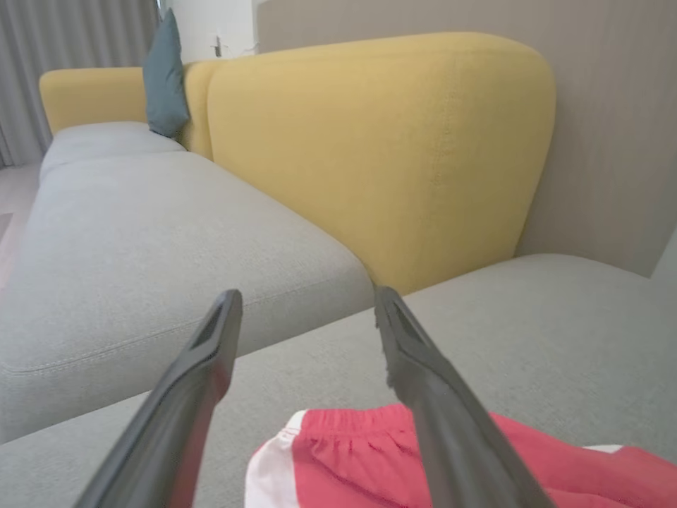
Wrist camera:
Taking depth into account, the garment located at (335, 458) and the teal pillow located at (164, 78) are 164.9 centimetres apart.
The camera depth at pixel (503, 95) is 51.4 centimetres.
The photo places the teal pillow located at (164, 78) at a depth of 140.2 centimetres.
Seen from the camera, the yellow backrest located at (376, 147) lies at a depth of 57.7 centimetres.
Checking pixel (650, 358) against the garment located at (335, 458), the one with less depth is the garment located at (335, 458).
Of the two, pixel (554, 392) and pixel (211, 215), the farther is pixel (211, 215).
